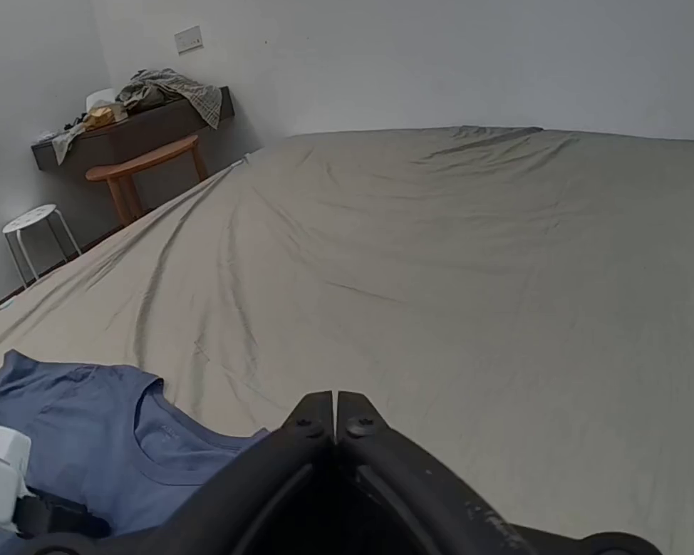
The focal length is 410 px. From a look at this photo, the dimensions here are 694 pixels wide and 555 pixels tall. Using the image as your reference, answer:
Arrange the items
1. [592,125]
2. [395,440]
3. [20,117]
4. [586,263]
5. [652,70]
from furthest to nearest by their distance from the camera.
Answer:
[20,117], [592,125], [652,70], [586,263], [395,440]

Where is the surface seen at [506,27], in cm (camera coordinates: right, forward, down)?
(47.7, 96.3, -71.4)

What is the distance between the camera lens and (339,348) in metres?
0.50

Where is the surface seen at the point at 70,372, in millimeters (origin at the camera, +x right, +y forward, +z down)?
(-412, 510, 157)

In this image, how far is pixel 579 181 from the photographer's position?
2.501 ft

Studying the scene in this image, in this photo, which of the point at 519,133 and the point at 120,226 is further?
the point at 120,226

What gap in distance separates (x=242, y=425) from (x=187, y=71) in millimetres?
1731

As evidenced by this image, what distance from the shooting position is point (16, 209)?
5.153 ft

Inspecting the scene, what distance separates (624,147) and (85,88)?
2477 mm

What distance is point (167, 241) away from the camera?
845 mm

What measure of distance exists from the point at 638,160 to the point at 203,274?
3.355 feet

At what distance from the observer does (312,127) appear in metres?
1.48

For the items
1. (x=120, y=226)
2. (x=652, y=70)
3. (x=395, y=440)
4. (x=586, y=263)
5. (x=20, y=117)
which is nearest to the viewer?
(x=395, y=440)

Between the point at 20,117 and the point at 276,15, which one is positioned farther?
the point at 20,117

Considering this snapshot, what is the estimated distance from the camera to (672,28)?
0.72 metres

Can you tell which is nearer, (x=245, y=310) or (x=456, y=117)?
(x=245, y=310)

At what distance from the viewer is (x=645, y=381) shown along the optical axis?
0.35 meters

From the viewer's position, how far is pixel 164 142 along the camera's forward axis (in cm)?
134.0

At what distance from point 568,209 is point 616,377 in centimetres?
40.4

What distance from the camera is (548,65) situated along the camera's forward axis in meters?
0.97

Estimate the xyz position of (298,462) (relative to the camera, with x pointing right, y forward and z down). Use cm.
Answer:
(-1.0, 8.1, 3.9)

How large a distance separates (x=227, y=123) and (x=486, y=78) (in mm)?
1136

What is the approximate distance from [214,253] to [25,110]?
172.1 centimetres
